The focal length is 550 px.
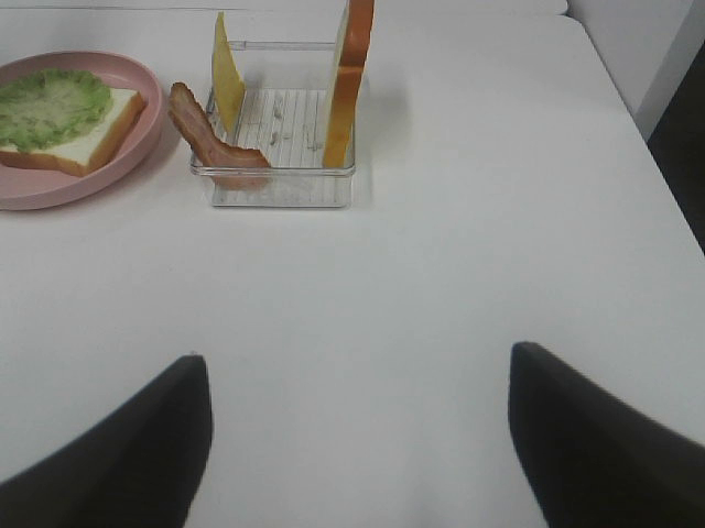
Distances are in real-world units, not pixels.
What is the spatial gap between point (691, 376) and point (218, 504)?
1.034ft

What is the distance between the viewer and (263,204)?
1.528 ft

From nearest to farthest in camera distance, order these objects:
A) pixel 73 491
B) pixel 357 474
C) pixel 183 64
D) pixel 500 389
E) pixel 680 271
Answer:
pixel 73 491
pixel 357 474
pixel 500 389
pixel 680 271
pixel 183 64

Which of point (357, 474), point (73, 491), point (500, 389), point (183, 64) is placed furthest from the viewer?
point (183, 64)

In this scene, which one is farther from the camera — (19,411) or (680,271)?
(680,271)

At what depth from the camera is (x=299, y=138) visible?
0.53 meters

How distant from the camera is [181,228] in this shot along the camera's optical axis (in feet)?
1.49

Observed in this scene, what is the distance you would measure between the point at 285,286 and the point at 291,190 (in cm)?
8.4

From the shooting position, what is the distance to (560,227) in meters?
0.46

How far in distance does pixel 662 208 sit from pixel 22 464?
1.676 ft

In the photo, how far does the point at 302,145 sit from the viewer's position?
1.719 ft

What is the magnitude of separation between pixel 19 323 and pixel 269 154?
24.4 centimetres

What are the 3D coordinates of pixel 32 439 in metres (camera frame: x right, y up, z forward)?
(-0.196, -0.121, 0.341)

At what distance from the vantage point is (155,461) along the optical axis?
89 millimetres

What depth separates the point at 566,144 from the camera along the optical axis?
52.8 centimetres

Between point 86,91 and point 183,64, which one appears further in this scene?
point 183,64

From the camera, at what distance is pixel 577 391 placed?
95 mm

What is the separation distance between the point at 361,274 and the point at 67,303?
8.58 inches

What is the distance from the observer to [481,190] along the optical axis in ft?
1.60

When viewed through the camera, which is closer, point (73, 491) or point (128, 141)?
point (73, 491)

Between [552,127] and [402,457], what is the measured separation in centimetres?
36.2

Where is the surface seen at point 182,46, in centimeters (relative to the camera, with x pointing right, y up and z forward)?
(-19.1, 22.2, 62.5)

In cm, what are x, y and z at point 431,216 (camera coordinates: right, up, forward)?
(6.8, 2.3, 46.7)
